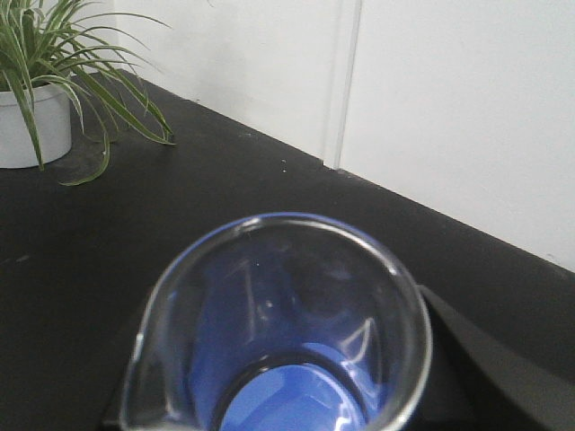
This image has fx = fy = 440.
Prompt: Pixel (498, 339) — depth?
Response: Measured from the camera, pixel (498, 339) is 47.8cm away.

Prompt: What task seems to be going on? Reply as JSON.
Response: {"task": "unclear", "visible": "a round, see-through blue object close to the camera"}

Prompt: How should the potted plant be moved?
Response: Hold it by the pot and keep it upright, without pulling on the leaves.

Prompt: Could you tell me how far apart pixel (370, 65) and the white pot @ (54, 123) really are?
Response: A string stretched from pixel (370, 65) to the white pot @ (54, 123) would measure 51.1cm.

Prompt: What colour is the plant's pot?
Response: White

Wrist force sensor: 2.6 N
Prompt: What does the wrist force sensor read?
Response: 2.6 N

